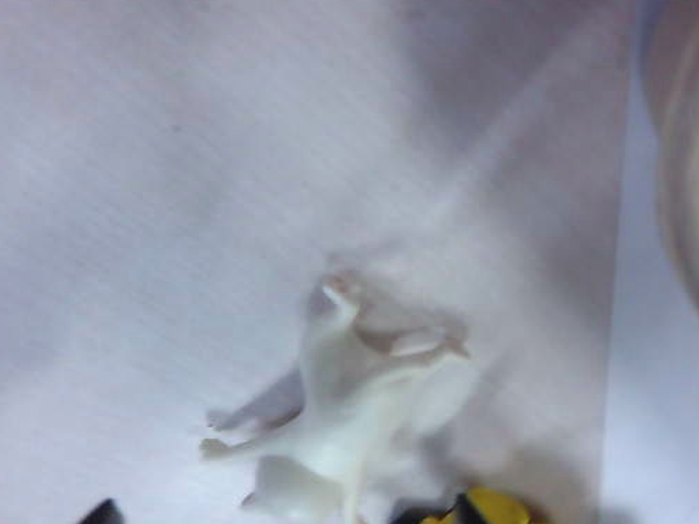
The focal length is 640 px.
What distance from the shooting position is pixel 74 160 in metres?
0.123

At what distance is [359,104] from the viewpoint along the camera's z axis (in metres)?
0.119

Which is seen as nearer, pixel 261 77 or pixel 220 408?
pixel 261 77

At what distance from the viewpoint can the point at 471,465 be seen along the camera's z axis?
15.9 centimetres

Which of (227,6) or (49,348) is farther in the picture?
(49,348)

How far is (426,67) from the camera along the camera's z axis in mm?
117

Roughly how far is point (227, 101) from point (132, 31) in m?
0.020

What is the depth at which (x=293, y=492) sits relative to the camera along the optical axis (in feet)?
0.486

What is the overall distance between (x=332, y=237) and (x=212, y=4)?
1.92 inches

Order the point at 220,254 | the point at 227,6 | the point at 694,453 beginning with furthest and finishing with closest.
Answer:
the point at 694,453, the point at 220,254, the point at 227,6

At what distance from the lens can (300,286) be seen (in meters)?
0.136

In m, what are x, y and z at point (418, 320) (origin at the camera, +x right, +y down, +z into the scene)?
(0.015, 0.013, 0.140)

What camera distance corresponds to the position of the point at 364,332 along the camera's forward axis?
141 mm

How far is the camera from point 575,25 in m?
0.115

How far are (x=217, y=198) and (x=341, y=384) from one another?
0.049 meters

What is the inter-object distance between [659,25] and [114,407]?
0.138 meters

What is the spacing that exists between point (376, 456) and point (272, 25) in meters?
0.101

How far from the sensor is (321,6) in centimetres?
11.2

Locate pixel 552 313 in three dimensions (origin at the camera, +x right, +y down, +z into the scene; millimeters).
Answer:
(45, 11, 140)

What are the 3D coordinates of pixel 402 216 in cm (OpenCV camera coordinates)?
(1.1, -0.9, 12.9)

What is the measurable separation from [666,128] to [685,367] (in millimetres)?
92

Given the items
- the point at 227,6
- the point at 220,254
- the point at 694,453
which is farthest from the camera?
the point at 694,453
